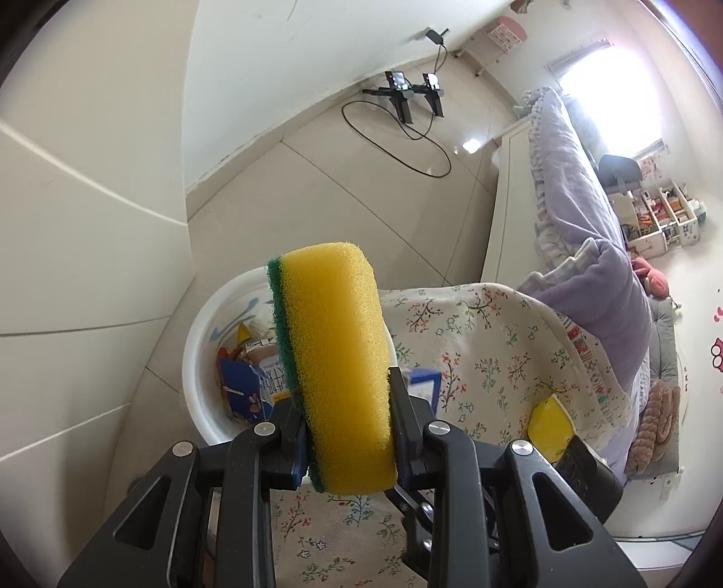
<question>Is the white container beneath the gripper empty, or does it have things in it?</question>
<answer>It has several things in it.</answer>
<question>Less than 50 centimeters between the lens and the spot at (x=575, y=300)? Reply YES or NO.</question>
<answer>YES</answer>
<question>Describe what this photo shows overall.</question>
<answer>A black gripper holds up a sponge in a bright bedroom. Below it are a white container and a flower-patterned cloth, with pale floor tiles further back. A bed with purple bedding stands to the right, near a sunny window.</answer>
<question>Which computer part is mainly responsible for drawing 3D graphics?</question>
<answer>The graphics processor (GPU)</answer>
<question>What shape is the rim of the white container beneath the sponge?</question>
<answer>Round</answer>
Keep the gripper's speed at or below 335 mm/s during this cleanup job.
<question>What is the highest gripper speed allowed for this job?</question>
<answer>The highest gripper speed allowed is 335 mm/s.</answer>
<question>More than 20 centimeters between the camera and the yellow-and-green sponge at (x=336, y=358)? Reply YES or NO.</question>
<answer>NO</answer>
